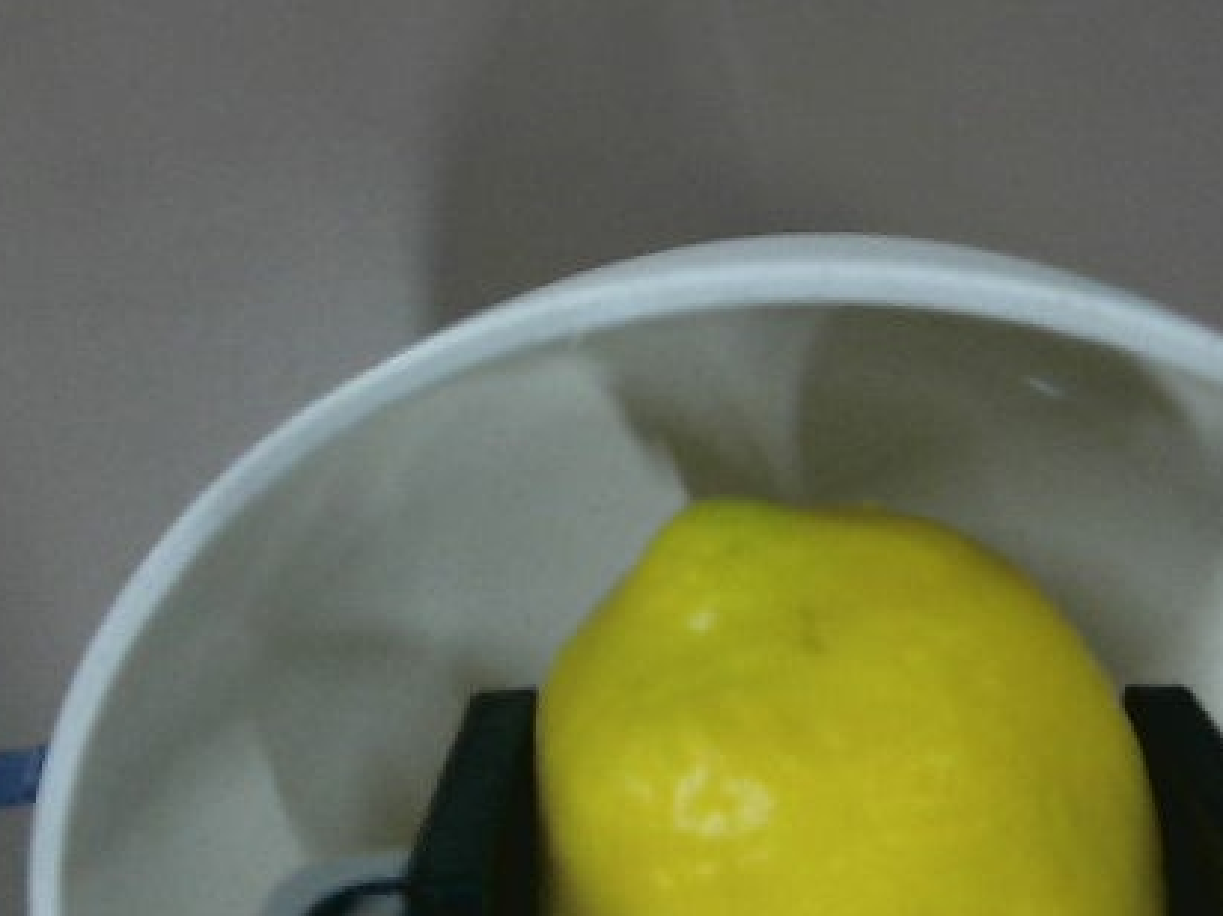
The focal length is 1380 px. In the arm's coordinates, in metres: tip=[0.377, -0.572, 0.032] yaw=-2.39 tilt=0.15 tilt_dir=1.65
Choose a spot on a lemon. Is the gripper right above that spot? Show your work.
Lemon: at (840, 733)
Going straight down, the gripper lands at: (828, 753)
Offset right in the picture ≈ 0.002 m
Offset up in the picture ≈ 0.018 m
Picture right, in the arm's axes = (cos(yaw), sin(yaw)) = (cos(-2.39), sin(-2.39)) = (-0.731, -0.683)
Picture up, in the arm's axes = (-sin(yaw), cos(yaw)) = (0.683, -0.731)
Move = offset right × picture right + offset up × picture up = 0.002 × (-0.731, -0.683) + 0.018 × (0.683, -0.731) = (0.011, -0.015) m
New position = tip + move = (0.377, -0.572) + (0.011, -0.015) = (0.388, -0.587) m
Distance to move = √(0.011² + (-0.015)²) = 0.019 m
Lined up (within 0.02 m)? 0.019 < 0.02, so yes
